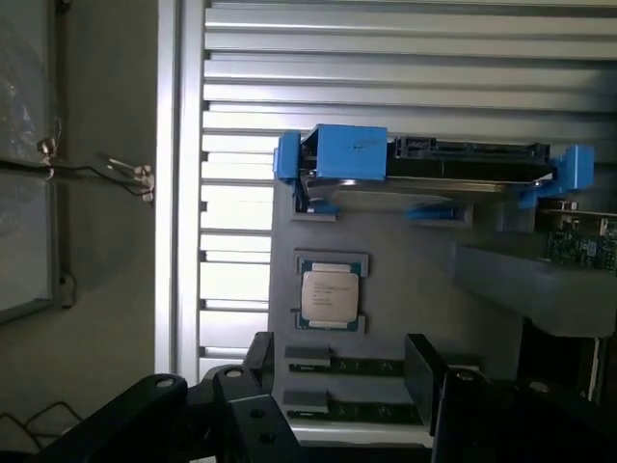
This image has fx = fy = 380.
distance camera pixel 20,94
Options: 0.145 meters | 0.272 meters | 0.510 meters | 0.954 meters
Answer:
0.954 meters
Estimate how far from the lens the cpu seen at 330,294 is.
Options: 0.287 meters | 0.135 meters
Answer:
0.287 meters
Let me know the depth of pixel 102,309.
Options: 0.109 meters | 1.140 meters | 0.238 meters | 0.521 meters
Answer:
1.140 meters
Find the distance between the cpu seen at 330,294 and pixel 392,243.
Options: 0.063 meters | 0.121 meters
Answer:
0.063 meters
